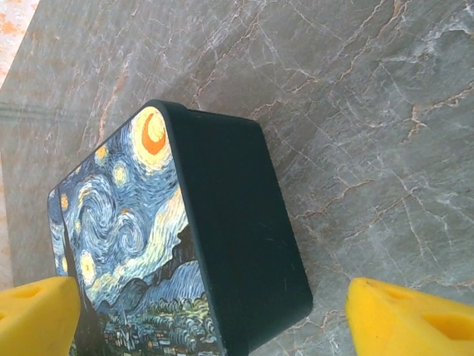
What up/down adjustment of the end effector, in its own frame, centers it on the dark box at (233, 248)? 2.5 cm down
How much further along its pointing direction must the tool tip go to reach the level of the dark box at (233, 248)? 5.0 cm
